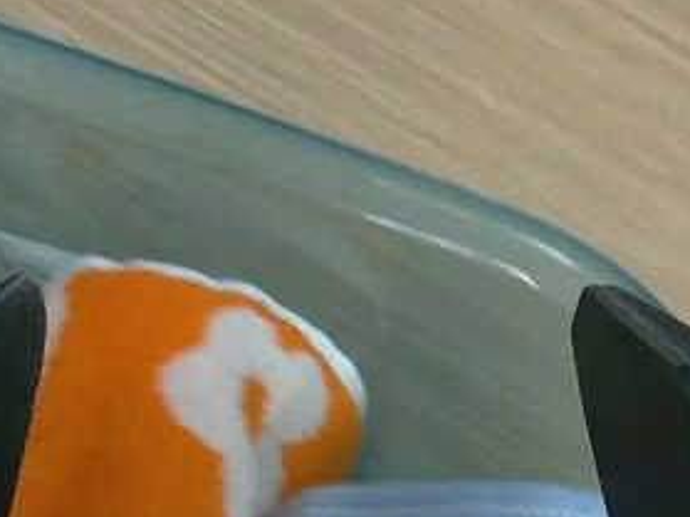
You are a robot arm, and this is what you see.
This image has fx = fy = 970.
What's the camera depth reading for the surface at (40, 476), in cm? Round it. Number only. 17
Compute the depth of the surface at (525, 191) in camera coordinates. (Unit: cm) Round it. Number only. 31
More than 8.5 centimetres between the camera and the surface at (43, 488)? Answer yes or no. yes
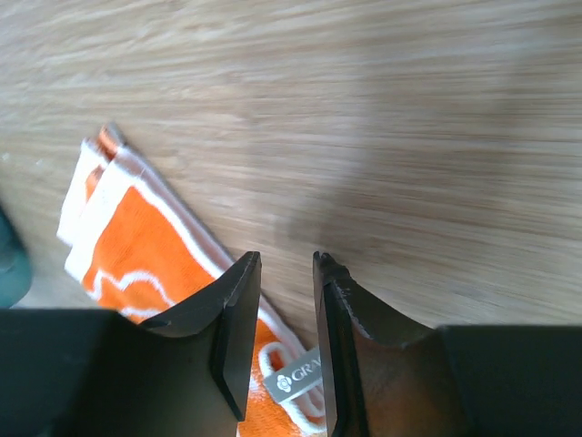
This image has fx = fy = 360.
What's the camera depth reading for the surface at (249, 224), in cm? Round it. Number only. 17
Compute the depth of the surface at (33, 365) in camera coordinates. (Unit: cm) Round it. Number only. 3
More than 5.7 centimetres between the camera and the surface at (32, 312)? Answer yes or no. no
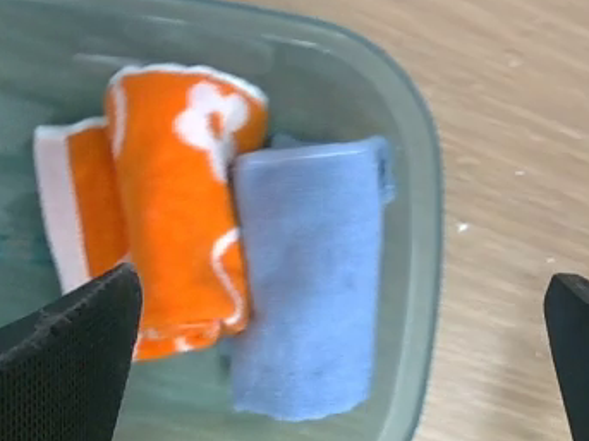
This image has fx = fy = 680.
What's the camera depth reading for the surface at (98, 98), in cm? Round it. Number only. 38
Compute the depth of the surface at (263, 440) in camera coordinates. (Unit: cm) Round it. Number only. 40
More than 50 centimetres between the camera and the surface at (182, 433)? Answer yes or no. no
